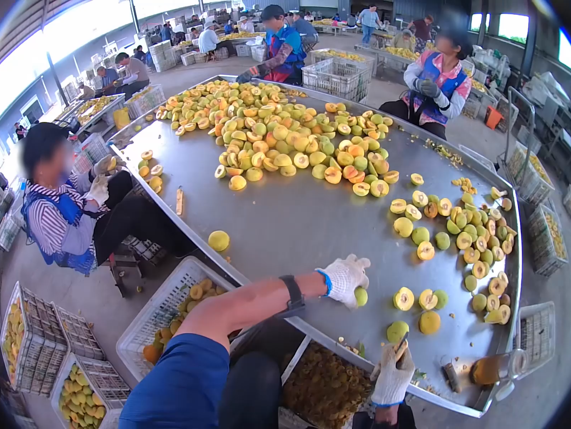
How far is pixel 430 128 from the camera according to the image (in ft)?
3.840

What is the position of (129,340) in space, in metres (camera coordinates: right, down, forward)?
(-0.604, 0.486, 0.586)

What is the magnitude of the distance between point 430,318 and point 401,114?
1350 millimetres

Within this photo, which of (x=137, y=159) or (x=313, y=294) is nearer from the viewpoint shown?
(x=313, y=294)

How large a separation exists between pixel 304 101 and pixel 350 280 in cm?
119.2

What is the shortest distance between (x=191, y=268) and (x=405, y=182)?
935 millimetres

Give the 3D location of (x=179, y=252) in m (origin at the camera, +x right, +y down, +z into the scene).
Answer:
(-0.582, 0.207, 1.098)

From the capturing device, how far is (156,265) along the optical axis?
41.70 inches

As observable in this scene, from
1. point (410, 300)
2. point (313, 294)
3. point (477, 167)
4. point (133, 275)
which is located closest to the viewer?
point (313, 294)

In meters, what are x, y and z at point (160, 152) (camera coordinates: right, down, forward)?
(-0.673, -0.336, 1.019)

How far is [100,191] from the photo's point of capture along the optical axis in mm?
682

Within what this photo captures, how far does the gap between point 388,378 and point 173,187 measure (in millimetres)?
957

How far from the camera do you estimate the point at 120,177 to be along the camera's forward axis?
0.947 m

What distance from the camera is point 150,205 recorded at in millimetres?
900

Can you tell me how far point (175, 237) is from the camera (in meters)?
1.045

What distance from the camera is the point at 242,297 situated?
34.0 centimetres

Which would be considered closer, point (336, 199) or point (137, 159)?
point (336, 199)

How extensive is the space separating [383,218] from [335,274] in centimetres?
33.8

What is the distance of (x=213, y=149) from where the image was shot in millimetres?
965

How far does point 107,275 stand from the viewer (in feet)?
3.308

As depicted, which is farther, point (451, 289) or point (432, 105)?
point (432, 105)

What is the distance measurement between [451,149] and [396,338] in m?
1.055

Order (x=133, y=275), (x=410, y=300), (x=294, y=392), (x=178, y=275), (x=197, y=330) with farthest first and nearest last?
(x=133, y=275) > (x=178, y=275) > (x=294, y=392) > (x=410, y=300) > (x=197, y=330)
